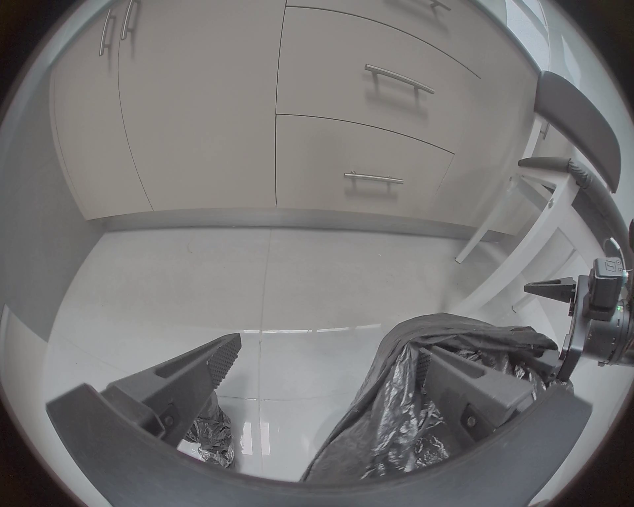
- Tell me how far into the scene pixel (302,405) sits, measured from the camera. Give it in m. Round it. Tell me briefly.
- Looking through the camera, pixel (302,405) is about 0.23m away.
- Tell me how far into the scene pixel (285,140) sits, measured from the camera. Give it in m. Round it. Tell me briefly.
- Looking through the camera, pixel (285,140) is about 0.31m away.
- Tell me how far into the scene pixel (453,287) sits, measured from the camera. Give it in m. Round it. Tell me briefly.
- Looking through the camera, pixel (453,287) is about 0.46m away.
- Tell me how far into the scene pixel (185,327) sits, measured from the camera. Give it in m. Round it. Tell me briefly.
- Looking through the camera, pixel (185,327) is about 0.29m away.
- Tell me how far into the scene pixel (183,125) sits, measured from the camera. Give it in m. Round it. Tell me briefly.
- Looking through the camera, pixel (183,125) is about 0.24m away.
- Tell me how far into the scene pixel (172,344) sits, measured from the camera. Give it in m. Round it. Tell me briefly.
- Looking through the camera, pixel (172,344) is about 0.26m away.
